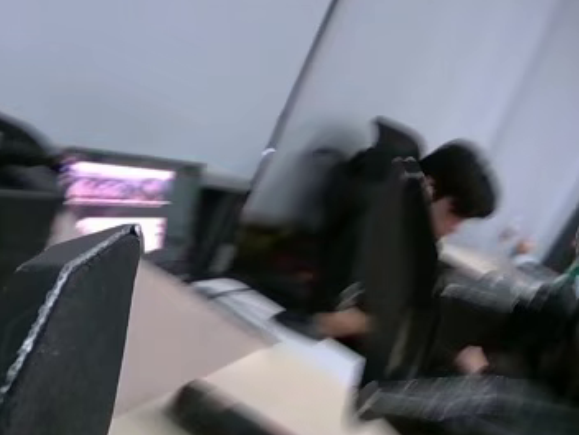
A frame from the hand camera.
point column 27, row 332 z-depth: 3 inches
farther one between point column 433, row 254 and point column 91, row 343: Point column 433, row 254
point column 13, row 417–point column 224, row 336 distance: 25 inches
point column 13, row 417 vs point column 224, row 336 closest: Point column 13, row 417
